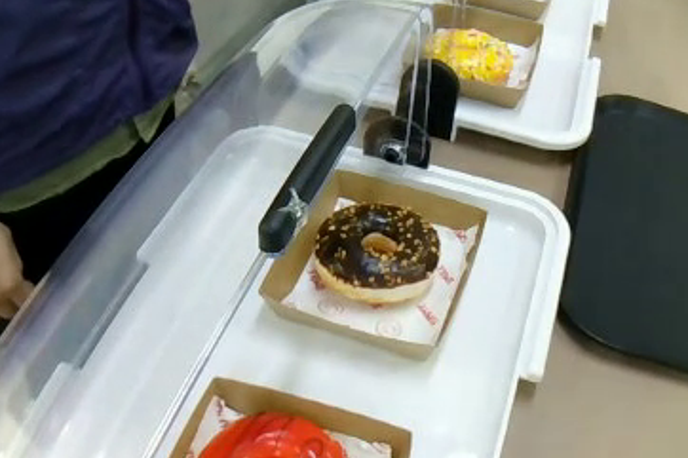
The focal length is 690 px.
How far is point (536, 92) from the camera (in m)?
0.699
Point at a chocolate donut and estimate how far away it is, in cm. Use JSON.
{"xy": [377, 249], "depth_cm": 50.7}
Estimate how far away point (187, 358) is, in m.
0.462
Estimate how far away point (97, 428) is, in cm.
42.1
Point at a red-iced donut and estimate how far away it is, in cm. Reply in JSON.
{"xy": [267, 443], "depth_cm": 38.6}
